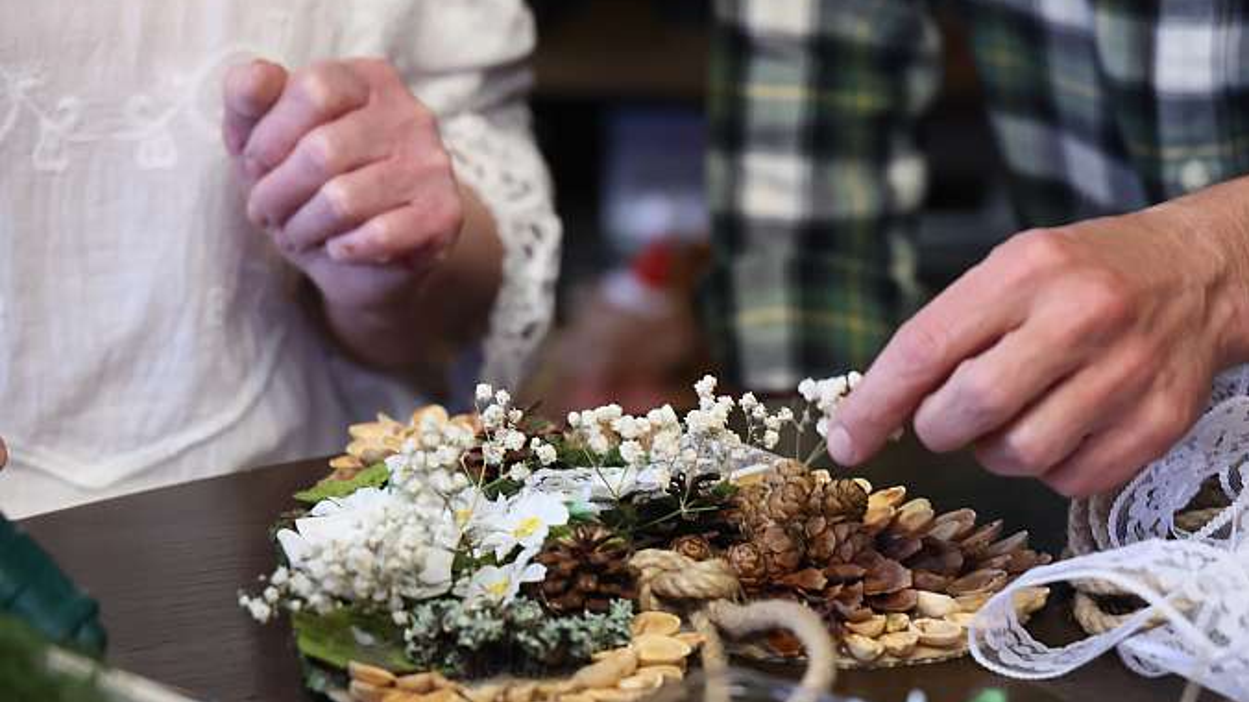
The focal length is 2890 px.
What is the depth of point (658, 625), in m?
1.04
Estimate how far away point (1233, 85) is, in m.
1.62
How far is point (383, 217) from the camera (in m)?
1.32
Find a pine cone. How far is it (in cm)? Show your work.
Position in the image: (954, 549)
Endpoints: (878, 534), (1046, 562)
Size in pixels = √((1046 - 878)² + (562 - 534)²) = 170 px
Physical size ≈ 6.5 cm
Depth = focal length · physical size / size in pixels = 2890 · 6.5 / 170 = 110.5 cm
